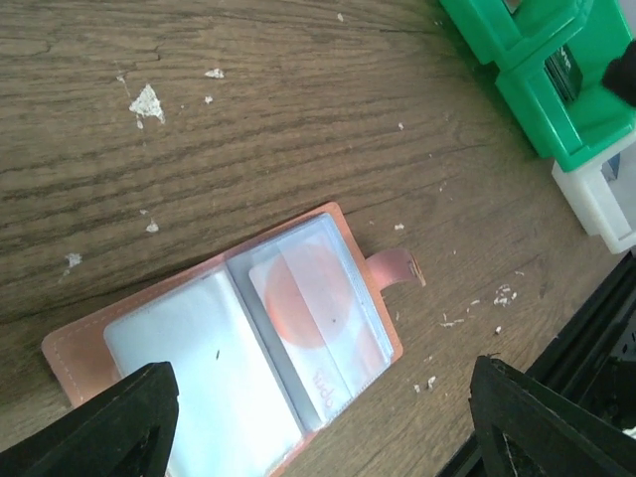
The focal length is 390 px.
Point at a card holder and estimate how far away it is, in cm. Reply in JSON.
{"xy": [274, 330], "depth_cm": 18.7}
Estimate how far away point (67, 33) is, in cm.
16.6
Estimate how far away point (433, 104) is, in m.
0.32
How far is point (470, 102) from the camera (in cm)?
35.1
